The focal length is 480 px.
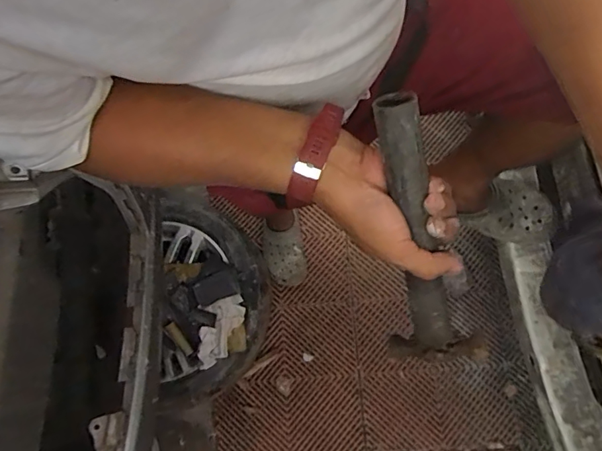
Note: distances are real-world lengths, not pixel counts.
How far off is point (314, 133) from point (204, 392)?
93.9 centimetres

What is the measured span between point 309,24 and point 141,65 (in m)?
0.14

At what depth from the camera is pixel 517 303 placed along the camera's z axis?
3.066ft

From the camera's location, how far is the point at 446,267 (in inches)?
15.90

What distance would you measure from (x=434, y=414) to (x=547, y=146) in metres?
0.84

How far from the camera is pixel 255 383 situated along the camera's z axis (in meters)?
1.33

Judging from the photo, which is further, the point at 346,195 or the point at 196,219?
the point at 196,219

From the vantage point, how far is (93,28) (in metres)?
0.28

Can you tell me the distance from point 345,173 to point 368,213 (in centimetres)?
3.6

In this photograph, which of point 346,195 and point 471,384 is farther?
point 471,384

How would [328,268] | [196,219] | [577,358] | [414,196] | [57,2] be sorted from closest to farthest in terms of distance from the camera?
[57,2]
[414,196]
[577,358]
[196,219]
[328,268]

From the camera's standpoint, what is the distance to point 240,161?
39.2cm

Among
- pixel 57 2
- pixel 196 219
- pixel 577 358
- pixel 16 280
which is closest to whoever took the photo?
pixel 57 2

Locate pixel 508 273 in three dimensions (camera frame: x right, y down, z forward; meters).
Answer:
(0.410, 0.095, 0.956)

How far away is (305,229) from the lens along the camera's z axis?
1434mm

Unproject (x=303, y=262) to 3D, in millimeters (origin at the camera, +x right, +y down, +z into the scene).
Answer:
(7, 107, 1387)

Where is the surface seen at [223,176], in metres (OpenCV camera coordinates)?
(-0.064, -0.040, 0.400)

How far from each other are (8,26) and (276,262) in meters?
1.15

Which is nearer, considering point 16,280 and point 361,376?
point 16,280

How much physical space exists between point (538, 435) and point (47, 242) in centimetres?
127.1

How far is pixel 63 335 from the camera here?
679 millimetres

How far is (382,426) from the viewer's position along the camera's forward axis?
130.6 cm

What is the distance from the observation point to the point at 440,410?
4.286ft
